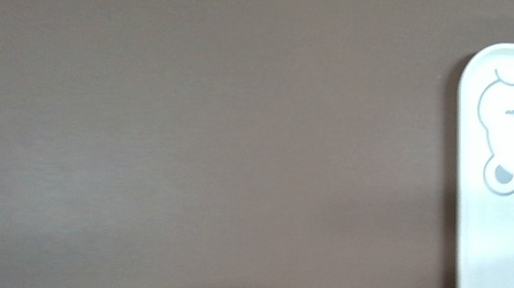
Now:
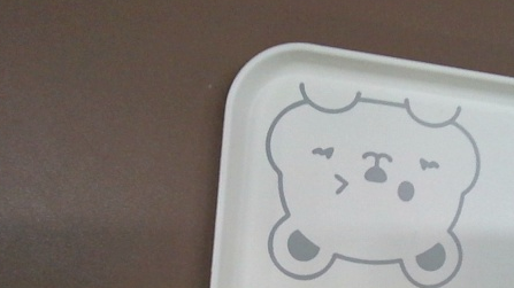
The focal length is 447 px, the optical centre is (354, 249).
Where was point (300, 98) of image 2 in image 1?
[495, 78]
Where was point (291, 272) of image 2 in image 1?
[498, 191]
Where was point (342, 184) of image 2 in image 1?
out of view
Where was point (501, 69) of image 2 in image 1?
out of view
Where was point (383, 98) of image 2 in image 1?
out of view
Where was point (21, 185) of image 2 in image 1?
[335, 153]
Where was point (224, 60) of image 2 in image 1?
[445, 58]
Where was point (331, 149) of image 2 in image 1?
out of view
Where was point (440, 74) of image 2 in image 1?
out of view
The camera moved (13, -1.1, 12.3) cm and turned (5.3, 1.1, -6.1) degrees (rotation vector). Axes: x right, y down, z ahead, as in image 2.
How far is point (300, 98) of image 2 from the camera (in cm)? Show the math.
Match in image 1: (495, 78)
Lens distortion: small
Without the rotation = (495, 78) rotated by (-5.3, -1.1, 6.1) degrees = (496, 139)
Parallax in x = 496 - 300 = 196 px
Pixels from centre = 496 - 354 = 142 px
Depth = (focal length * move right - pixels from centre * move ahead) / parallax = (447 * 13 - 142 * 12.3) / 196 = (5811 - 1746.6) / 196 = 4064.4 / 196 = 20.7 cm
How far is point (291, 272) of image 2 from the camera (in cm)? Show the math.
Match in image 1: (498, 191)
Lens distortion: small
Without the rotation = (498, 191) rotated by (-5.3, -1.1, 6.1) degrees = (491, 248)
Parallax in x = 491 - 291 = 200 px
Pixels from centre = 491 - 354 = 137 px
Depth = (focal length * move right - pixels from centre * move ahead) / parallax = (447 * 13 - 137 * 12.3) / 200 = (5811 - 1685.1) / 200 = 4125.9 / 200 = 20.6 cm
